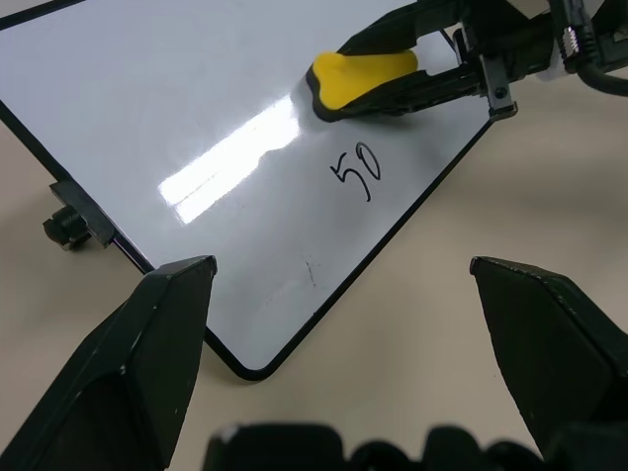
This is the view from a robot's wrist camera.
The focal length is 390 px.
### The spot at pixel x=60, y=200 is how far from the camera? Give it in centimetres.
16.1 centimetres

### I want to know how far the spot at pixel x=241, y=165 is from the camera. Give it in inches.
7.9 inches

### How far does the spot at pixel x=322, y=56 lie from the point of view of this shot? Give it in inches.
8.7 inches

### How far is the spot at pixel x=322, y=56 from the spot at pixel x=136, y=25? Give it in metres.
0.097 metres

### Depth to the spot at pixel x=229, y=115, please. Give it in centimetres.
20.3 centimetres

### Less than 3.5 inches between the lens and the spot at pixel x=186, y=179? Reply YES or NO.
NO

